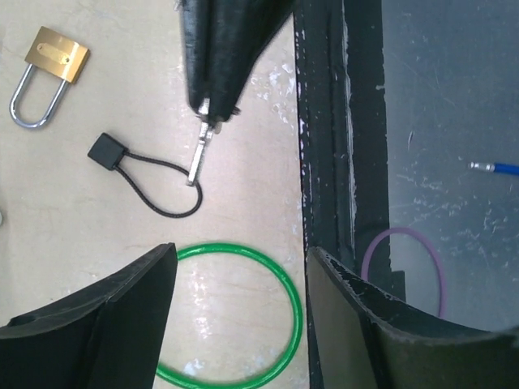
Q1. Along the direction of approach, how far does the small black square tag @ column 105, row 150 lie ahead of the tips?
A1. 0.22m

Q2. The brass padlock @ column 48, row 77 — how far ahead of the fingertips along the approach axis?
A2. 0.30m

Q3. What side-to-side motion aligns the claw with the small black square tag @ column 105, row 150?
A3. 0.17m to the left

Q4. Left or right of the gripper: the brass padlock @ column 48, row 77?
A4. Left

